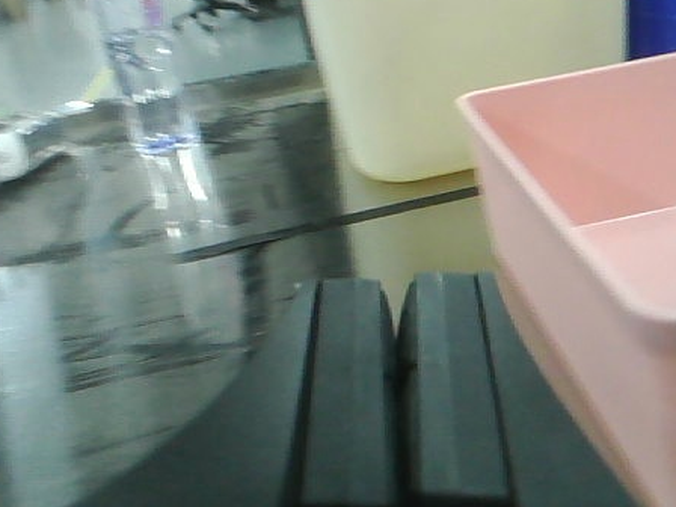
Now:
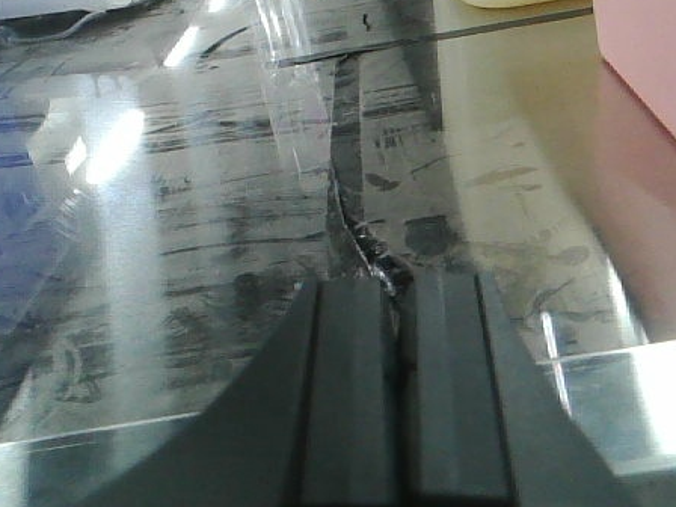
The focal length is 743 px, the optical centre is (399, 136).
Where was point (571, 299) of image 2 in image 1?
out of view
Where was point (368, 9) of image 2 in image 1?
[272, 178]
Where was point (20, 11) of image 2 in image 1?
out of view
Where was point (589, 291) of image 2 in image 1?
out of view
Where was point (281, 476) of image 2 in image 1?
on the gripper
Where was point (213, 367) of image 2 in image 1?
out of view
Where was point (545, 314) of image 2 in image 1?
out of view
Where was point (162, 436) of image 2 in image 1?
out of view
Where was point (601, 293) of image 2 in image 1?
out of view
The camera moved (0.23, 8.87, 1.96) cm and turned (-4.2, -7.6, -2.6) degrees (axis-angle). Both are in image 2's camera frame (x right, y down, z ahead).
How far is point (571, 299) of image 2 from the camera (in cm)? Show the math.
In image 1: out of view, so can't triangulate
Estimated depth ~ 23.7 cm
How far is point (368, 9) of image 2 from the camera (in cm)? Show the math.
In image 1: (272, 178)
Lens distortion: small
Corrected for the turn = (272, 178) rotated by (4.2, 7.6, 2.6) degrees = (371, 120)
Parallax in y = 120 - 9 = 111 px
Pixels from centre = 120 - 136 = -16 px
Depth = (focal length * move down - pixels from centre * move ahead) / parallax = (743 * 8.87 - (-16) * 1.96) / 111 = (6590.41 - (-31.36)) / 111 = 6621.77 / 111 = 59.7 cm
